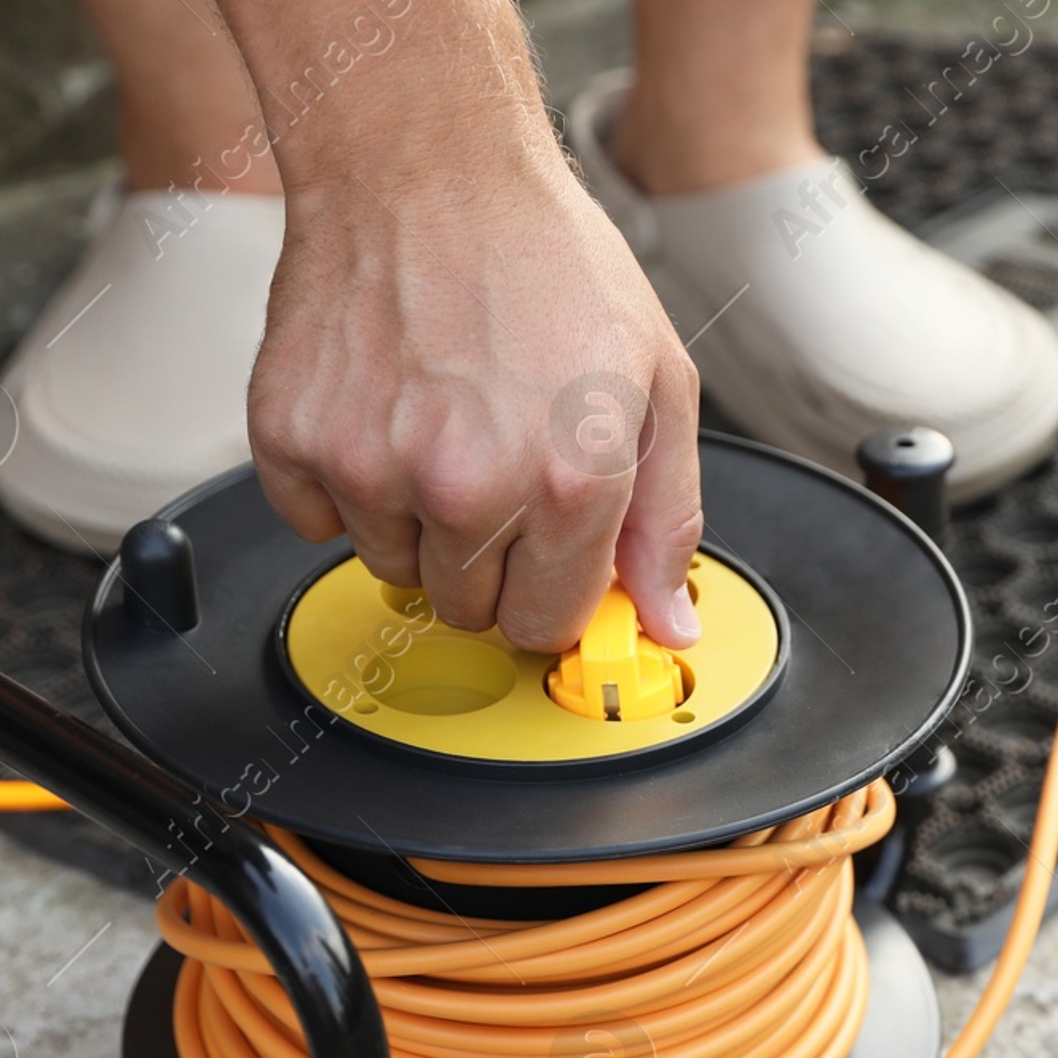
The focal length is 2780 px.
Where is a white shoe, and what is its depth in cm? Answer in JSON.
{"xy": [833, 313], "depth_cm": 101.9}
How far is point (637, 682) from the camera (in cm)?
69.1
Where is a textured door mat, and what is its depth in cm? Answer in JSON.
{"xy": [1057, 522], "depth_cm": 106.7}
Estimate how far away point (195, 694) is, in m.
0.689
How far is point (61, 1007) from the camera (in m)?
0.849
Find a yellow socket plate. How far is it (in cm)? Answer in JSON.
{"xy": [500, 677], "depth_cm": 71.3}
